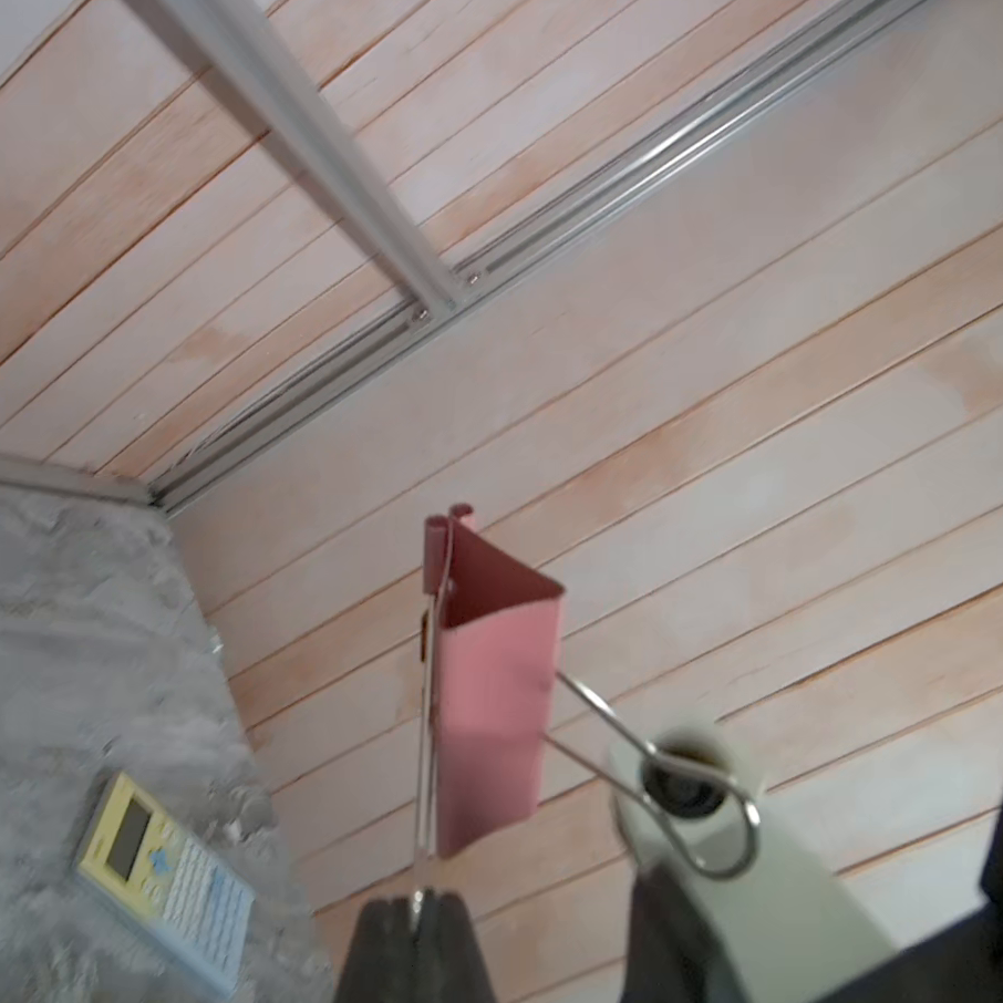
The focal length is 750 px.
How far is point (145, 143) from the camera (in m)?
0.452
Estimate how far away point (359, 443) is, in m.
0.766
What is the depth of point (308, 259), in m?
0.620
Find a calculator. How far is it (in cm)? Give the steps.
Location: (146, 861)
Opposite edges: (135, 926), (206, 848)
Size in pixels = sqrt((206 - 135)**2 + (926 - 848)**2) = 105 px
Real size ~ 7.8 cm
Depth = focal length * real size / size in pixels = 750 * 7.8 / 105 = 55.7 cm
